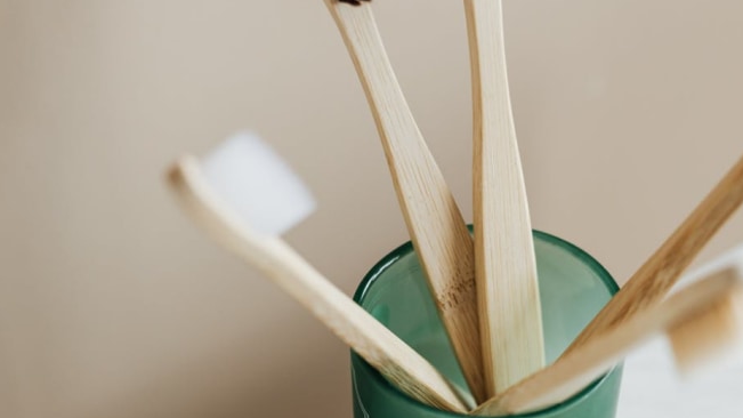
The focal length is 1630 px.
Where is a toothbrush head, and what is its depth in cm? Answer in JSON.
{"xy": [257, 185], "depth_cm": 36.6}
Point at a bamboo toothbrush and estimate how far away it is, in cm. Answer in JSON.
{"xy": [252, 232], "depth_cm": 35.3}
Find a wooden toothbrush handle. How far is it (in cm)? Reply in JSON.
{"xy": [500, 205], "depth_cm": 46.7}
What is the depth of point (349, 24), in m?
0.450
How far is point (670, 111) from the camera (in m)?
0.669
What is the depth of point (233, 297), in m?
0.573
